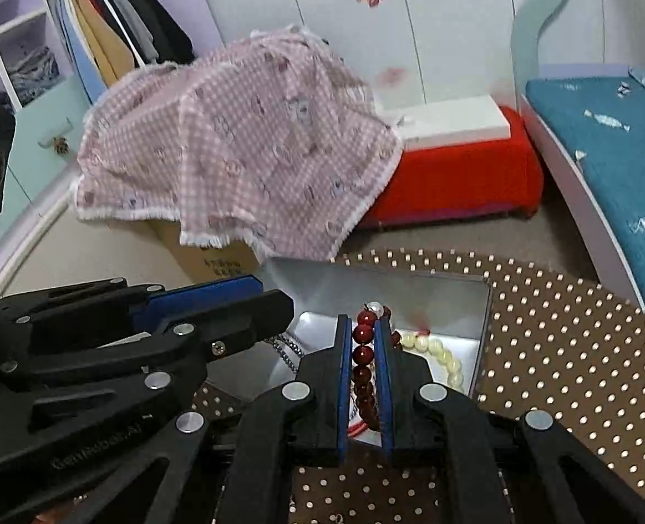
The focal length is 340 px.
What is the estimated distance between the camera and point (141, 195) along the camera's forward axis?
87.0cm

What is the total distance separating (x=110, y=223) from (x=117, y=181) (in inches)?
4.91

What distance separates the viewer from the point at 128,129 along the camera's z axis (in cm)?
71.8

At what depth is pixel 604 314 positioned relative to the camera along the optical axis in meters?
0.171

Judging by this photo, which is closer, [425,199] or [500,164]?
[500,164]

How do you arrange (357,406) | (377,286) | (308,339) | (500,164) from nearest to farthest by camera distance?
(357,406) < (377,286) < (308,339) < (500,164)

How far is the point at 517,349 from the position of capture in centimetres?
18.8

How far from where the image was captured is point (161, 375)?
7.6cm

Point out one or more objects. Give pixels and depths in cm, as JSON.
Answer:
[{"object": "brown polka-dot table", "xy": [611, 379], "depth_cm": 14.3}, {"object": "open silver metal tin", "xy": [481, 357], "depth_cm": 13.1}]

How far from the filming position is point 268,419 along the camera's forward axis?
0.234ft

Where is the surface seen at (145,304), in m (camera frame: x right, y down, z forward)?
(-0.071, 0.018, 0.123)

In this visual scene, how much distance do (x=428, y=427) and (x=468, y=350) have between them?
0.146 metres

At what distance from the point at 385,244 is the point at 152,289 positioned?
47.97 inches

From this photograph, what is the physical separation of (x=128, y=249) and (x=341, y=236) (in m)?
0.677

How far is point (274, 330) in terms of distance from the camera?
5.11 inches

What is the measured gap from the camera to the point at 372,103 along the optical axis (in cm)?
104.2

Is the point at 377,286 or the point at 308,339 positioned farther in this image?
the point at 308,339

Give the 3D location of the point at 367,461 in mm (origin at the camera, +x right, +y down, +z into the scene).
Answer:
(24, 118, 176)
